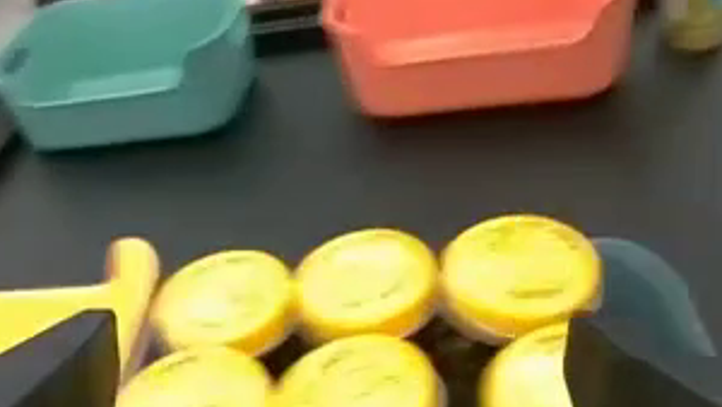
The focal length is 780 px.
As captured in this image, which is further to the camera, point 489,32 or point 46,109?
point 489,32

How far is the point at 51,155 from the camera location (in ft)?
2.04

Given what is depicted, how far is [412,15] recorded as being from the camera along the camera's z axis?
65.1cm

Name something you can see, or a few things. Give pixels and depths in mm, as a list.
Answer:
- jars (367, 292): 270 mm

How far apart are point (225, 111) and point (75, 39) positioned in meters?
0.19

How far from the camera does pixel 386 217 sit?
1.598 feet

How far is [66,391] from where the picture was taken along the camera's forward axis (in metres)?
0.08

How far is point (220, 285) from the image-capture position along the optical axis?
28.6 cm

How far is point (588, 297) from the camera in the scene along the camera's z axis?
0.26 m

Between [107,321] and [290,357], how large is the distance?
18.3cm

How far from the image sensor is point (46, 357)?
83 mm

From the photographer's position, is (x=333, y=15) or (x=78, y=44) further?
(x=78, y=44)

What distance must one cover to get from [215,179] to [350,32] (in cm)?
13.9

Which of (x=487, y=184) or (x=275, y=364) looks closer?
(x=275, y=364)

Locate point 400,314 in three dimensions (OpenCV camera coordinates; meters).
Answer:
(0.013, 0.037, 0.261)

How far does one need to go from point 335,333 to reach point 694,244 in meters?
0.24

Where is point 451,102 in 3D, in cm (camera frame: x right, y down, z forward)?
(6.2, -7.1, 56.2)

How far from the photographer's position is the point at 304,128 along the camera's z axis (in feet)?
1.94
